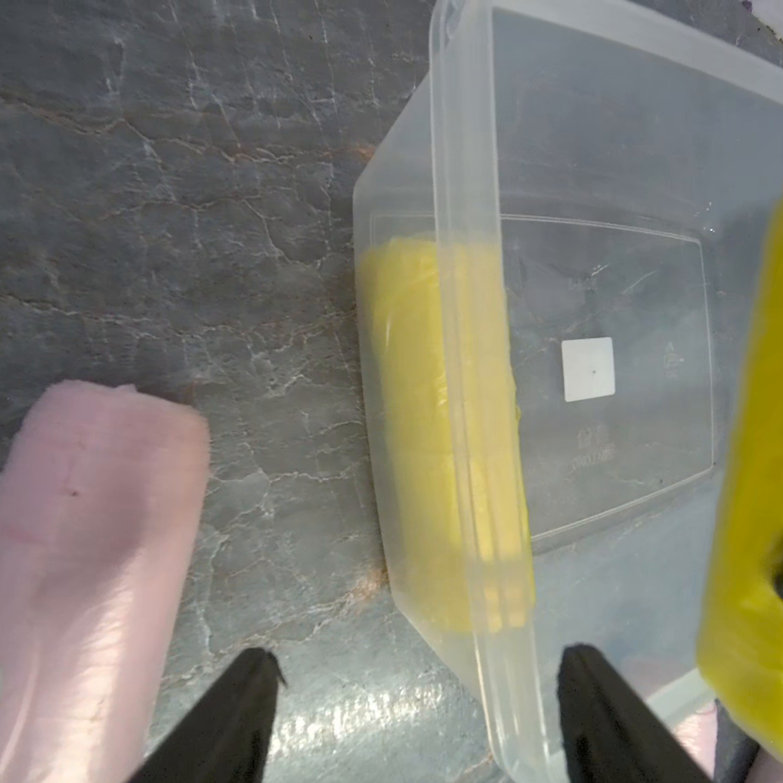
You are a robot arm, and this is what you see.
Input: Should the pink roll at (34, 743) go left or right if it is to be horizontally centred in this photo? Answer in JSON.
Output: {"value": "right"}
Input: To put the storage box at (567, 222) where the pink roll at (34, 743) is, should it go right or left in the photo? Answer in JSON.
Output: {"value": "left"}
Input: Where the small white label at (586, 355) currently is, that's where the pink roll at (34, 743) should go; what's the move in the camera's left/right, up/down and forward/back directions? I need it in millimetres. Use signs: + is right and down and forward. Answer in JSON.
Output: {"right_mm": 181, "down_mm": -97, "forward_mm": 154}
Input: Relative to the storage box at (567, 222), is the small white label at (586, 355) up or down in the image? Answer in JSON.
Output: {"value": "down"}
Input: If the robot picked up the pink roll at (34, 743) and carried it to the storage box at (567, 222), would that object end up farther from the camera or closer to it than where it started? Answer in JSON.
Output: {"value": "farther"}
